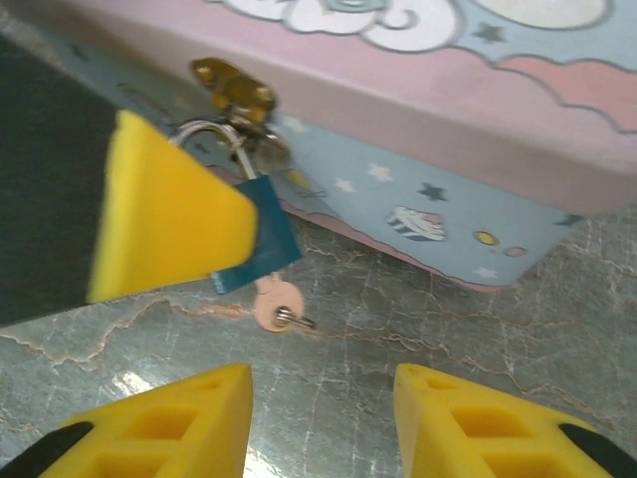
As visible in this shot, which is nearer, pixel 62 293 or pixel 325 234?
pixel 62 293

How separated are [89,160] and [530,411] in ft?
0.286

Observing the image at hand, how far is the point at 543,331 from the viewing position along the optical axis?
14.7 centimetres

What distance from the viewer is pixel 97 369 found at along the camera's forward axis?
6.71 inches

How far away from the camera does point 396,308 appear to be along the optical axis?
0.518 feet

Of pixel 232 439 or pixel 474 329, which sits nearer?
pixel 232 439

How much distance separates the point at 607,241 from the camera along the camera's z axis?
0.152m

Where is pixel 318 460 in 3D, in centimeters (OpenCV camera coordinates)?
(-0.1, 8.6, 14.9)

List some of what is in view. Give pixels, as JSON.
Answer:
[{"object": "gold hasp", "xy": [233, 85]}, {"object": "key", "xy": [274, 301]}, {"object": "cartoon tin", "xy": [427, 198]}, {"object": "teal padlock", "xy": [266, 233]}]

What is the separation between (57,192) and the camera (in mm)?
60

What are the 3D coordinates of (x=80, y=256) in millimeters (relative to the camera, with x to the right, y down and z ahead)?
(-39, 3, 62)

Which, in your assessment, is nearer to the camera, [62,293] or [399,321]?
[62,293]

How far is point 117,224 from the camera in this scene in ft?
0.215

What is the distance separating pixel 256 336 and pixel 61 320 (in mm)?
94

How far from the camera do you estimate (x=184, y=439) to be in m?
0.061

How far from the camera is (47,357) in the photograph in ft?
0.576

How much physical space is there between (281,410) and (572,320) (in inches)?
4.66

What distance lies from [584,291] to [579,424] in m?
0.103
